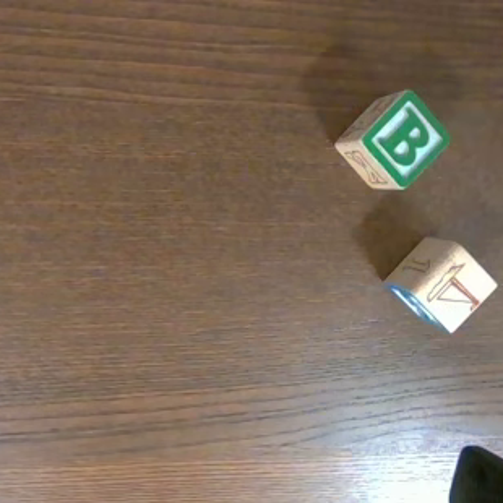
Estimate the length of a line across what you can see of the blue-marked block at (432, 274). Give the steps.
True size ~ 4.0 cm
Edges: (411, 253), (472, 313)
Size in pixels = sqrt((472 - 411)**2 + (313 - 253)**2) = 86 px
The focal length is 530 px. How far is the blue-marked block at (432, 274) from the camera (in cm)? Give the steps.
Depth = focal length * true size / size in pixels = 530 * 4.0 / 86 = 24.7 cm
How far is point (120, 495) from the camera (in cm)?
27.5
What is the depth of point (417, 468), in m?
0.29
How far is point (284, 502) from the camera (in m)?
0.29
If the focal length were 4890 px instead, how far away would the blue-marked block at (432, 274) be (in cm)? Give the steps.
Depth = focal length * true size / size in pixels = 4890 * 4.0 / 86 = 227.4 cm
